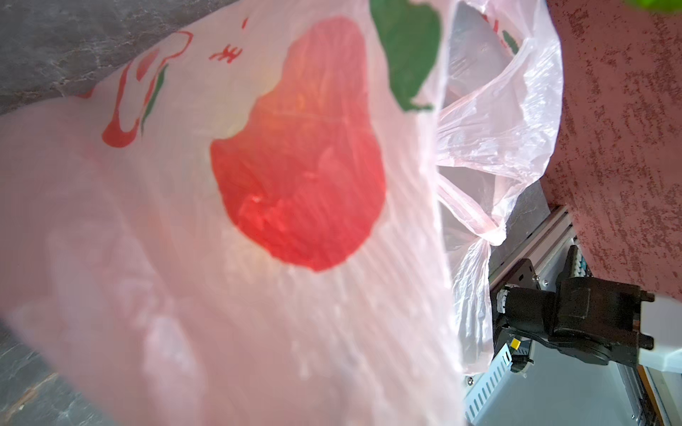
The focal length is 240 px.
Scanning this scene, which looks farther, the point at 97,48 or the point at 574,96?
the point at 574,96

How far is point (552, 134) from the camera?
0.521 feet

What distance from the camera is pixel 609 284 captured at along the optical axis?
0.910 ft

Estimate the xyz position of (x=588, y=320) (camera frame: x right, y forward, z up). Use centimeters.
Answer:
(28.1, 26.9, -11.4)

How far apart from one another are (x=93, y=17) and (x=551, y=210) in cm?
78.1

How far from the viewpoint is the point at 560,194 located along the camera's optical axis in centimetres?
54.3

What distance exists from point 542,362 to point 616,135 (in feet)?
1.352

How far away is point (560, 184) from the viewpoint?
0.537 meters

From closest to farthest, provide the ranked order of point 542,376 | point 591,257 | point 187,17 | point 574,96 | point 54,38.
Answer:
1. point 54,38
2. point 187,17
3. point 542,376
4. point 574,96
5. point 591,257

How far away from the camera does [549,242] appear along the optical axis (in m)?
0.490

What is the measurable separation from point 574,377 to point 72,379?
732 mm

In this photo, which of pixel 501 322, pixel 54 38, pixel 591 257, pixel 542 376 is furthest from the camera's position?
pixel 591 257

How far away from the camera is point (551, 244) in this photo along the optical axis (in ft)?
1.614

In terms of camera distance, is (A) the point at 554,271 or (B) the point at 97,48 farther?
(A) the point at 554,271

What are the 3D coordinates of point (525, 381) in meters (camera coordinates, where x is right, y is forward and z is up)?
(0.311, 0.397, -0.264)

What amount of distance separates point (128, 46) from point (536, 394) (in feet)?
2.299

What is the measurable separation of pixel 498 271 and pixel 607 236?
300 millimetres

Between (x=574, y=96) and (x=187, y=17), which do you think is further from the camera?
(x=574, y=96)

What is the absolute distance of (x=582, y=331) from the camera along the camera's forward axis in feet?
0.878

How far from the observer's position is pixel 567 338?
0.283 meters

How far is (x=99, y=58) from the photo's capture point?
204mm

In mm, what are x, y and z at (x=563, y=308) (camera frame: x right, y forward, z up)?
(272, 289, -110)

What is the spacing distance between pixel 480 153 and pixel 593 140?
0.519 meters
